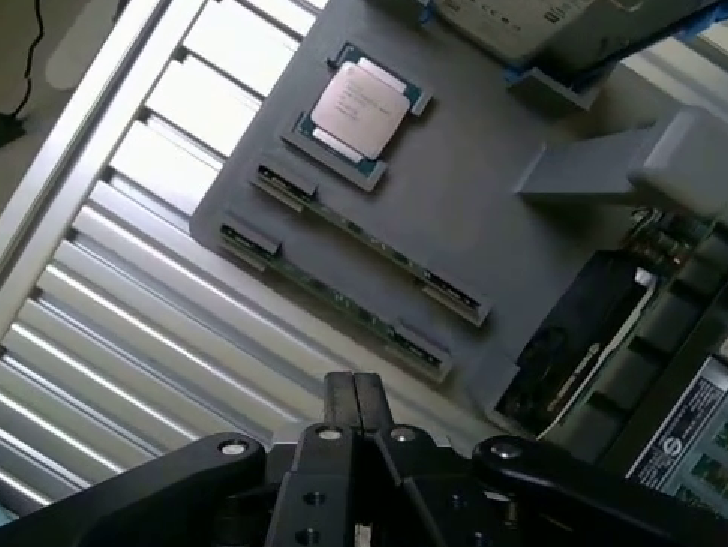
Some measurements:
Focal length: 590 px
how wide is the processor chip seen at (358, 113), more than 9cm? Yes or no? No.
